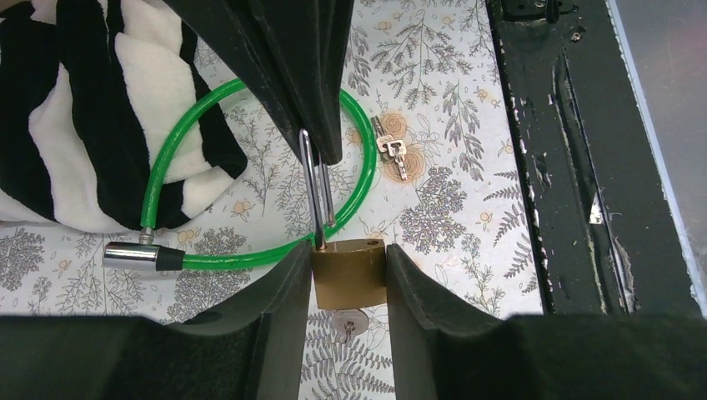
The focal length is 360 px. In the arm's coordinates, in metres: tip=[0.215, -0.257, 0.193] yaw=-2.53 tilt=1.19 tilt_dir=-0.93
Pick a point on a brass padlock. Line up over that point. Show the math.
Brass padlock: pixel (350, 283)
Spot straight below the gripper: (350, 248)
Offset right in the image ~ 0.001 m
Offset up in the image ~ -0.014 m
Image right, in the arm's axes = (cos(yaw), sin(yaw)) = (cos(-2.53), sin(-2.53)) = (-0.819, -0.574)
Image up, in the arm's axes = (-sin(yaw), cos(yaw)) = (0.574, -0.819)
Move = offset right * image right + offset up * image up = 0.001 * (-0.819, -0.574) + (-0.014) * (0.574, -0.819) = (-0.009, 0.011) m
Goal = tip + move = (0.215, -0.257) + (-0.009, 0.011) = (0.206, -0.246) m
Distance to move = sqrt((-0.009)**2 + 0.011**2) = 0.014 m
Lined up already (within 0.02 m)? 0.014 < 0.02, so yes
